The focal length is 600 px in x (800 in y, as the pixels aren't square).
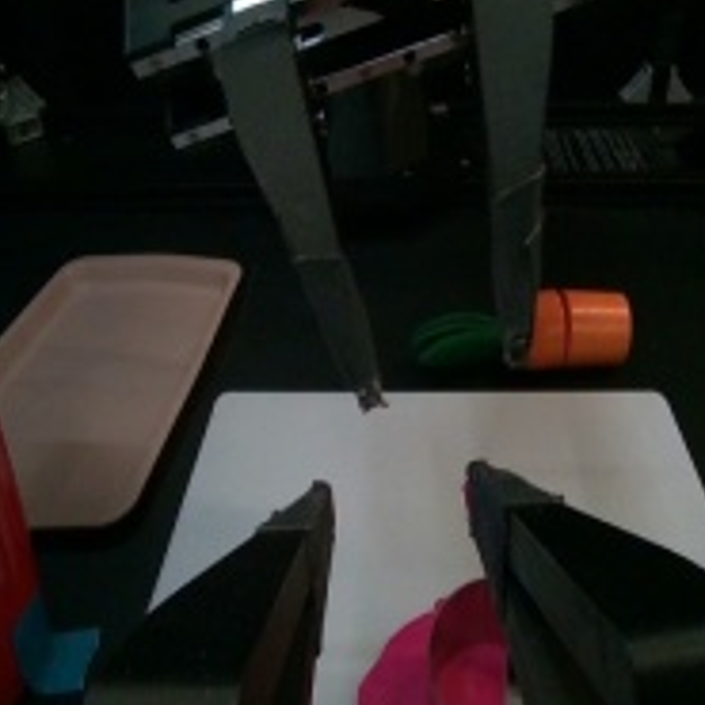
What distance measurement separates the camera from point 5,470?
22.6 centimetres

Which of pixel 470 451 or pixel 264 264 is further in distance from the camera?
pixel 264 264

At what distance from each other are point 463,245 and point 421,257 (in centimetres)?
3.6

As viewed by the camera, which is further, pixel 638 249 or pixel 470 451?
pixel 638 249

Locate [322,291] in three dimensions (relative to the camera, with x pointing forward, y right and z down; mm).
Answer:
(172, -8, -13)

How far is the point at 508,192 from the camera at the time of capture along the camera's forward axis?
16.0cm

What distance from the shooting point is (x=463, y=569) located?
266mm

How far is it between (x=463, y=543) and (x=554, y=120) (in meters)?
0.46

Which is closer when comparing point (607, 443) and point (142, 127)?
point (607, 443)

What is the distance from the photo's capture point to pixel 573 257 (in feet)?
1.48

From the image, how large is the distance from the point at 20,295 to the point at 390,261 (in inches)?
11.09

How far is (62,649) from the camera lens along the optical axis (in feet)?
0.84

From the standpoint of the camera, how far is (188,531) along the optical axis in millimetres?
295

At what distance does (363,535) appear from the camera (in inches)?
11.23

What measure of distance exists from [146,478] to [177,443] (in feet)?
0.10

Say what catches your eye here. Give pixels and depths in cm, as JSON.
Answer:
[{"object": "white board", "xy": [626, 485], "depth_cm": 29.1}]

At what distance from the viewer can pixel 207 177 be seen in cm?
57.6

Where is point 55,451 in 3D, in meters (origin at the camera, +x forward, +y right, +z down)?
(0.342, -0.167, 0.042)
